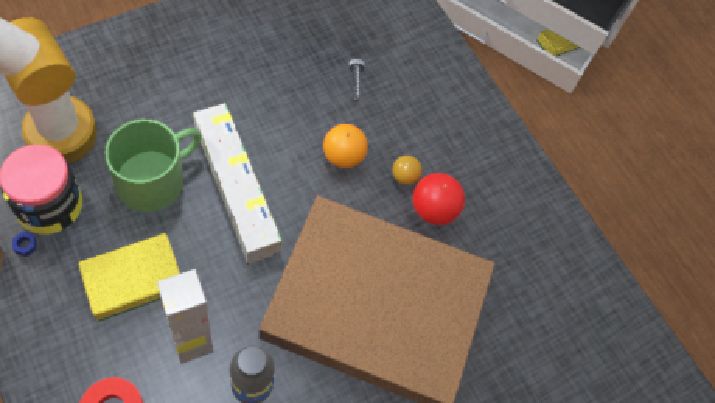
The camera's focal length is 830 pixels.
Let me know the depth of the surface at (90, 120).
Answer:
108.8 centimeters
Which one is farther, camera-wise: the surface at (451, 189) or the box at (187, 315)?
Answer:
the surface at (451, 189)
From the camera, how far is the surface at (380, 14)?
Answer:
125.8 centimeters
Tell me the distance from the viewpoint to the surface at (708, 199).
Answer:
203.2 centimeters
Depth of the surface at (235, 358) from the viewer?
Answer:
93.1 centimeters
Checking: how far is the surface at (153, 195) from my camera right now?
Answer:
104.0 centimeters
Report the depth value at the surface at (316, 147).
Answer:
114.7 centimeters
